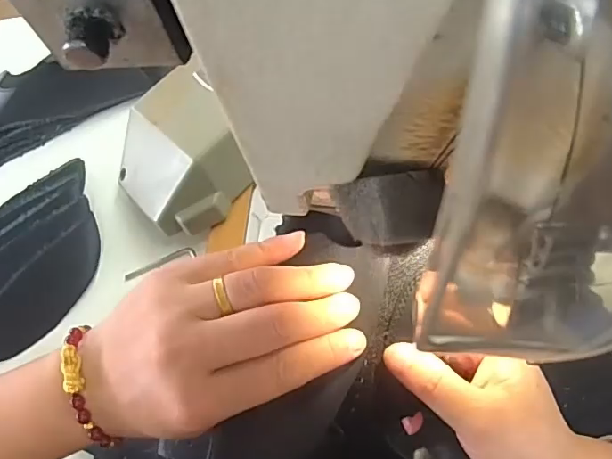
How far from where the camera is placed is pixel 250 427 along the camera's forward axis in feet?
0.789

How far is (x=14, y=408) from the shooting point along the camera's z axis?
0.246m

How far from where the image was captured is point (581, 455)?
24.2 cm

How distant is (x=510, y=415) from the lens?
22.8 centimetres

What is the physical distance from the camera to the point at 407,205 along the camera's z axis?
0.117 m
